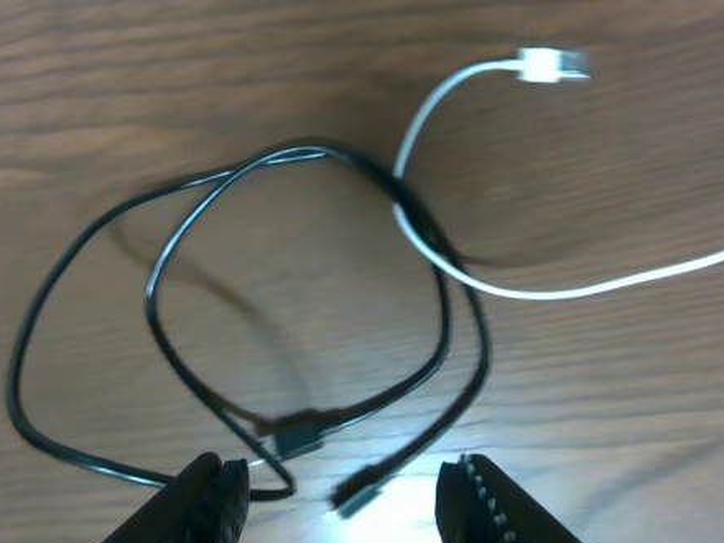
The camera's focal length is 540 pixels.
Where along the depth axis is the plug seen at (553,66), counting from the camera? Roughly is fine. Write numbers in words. twenty-four centimetres
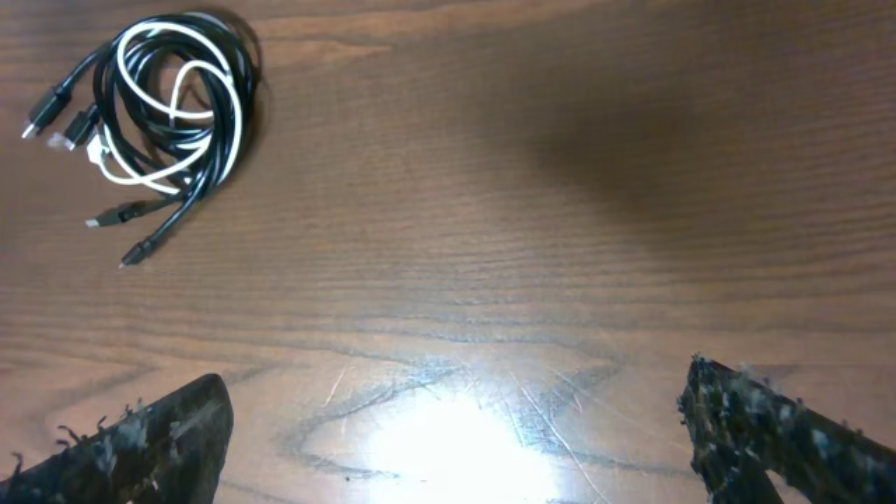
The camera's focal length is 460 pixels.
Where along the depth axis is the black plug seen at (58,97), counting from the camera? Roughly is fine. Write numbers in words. thirty centimetres
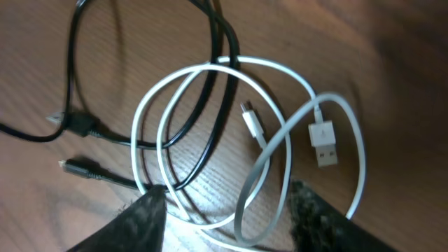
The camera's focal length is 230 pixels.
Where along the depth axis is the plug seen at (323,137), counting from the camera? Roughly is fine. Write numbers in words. fourteen centimetres
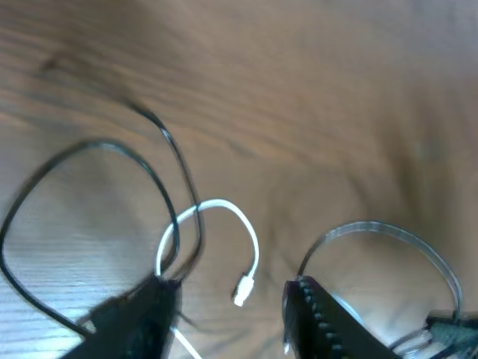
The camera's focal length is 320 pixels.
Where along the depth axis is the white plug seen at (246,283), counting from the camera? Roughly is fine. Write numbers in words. thirty-three centimetres
